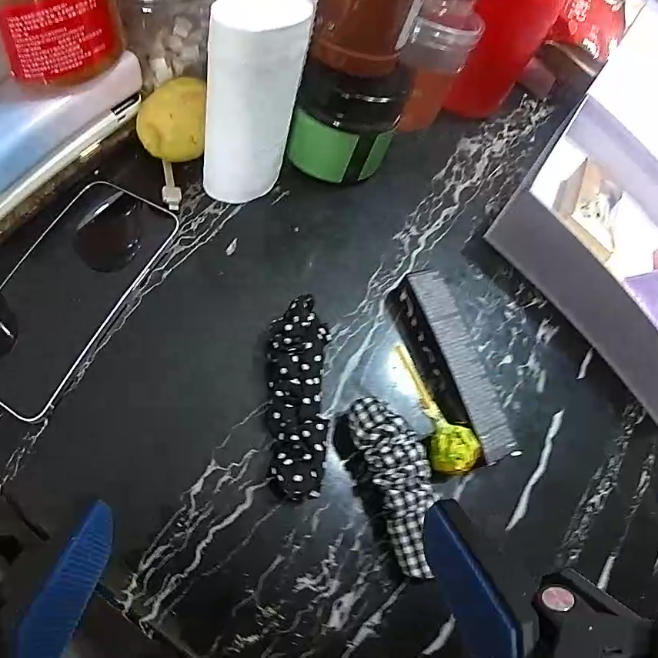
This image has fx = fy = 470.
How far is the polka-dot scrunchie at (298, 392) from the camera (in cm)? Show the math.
Actual size ≈ 2.6 cm
Edge pixels: (267, 398), (322, 398)
Apparent size = 322 - 267 = 55 px
Distance from the camera = focal length · actual size / apparent size = 470 · 2.6 / 55 = 22.2 cm
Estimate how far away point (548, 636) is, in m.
0.06
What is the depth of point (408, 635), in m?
0.21
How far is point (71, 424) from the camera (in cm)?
22.6
